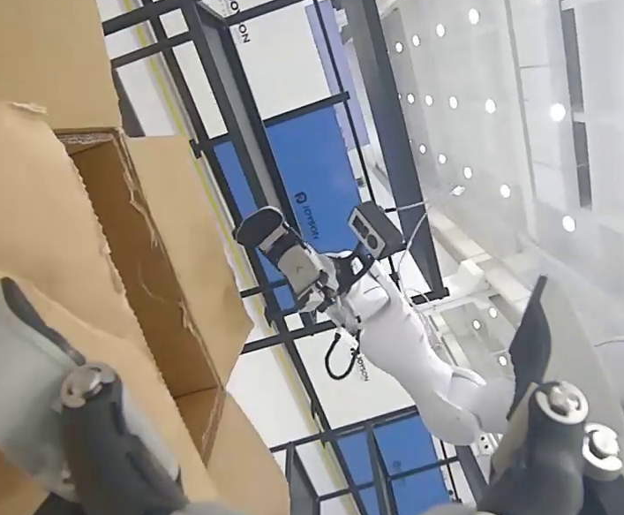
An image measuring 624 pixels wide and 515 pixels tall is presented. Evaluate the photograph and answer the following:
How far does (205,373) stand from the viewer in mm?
368

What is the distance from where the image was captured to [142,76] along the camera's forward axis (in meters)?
2.752

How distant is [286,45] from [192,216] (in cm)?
286.9

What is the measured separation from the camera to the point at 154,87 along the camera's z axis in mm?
2879

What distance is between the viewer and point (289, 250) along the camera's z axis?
20.61 inches

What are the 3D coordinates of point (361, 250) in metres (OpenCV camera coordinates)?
(0.066, -0.009, 0.560)

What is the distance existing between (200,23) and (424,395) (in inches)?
31.55

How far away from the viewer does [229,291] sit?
46.1 centimetres

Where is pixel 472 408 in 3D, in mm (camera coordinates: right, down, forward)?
(243, 229, 622)

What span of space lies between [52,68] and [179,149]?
0.178m

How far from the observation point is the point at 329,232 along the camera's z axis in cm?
341.2

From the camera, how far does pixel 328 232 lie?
341.1cm

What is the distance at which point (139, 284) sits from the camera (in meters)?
0.346

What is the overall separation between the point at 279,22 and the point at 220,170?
3.618 ft

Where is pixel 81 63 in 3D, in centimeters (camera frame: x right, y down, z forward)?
(-15.0, -12.6, 27.6)

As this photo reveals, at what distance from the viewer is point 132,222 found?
330mm

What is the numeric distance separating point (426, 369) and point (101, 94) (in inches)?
21.25

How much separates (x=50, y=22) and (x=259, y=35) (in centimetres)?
296.7
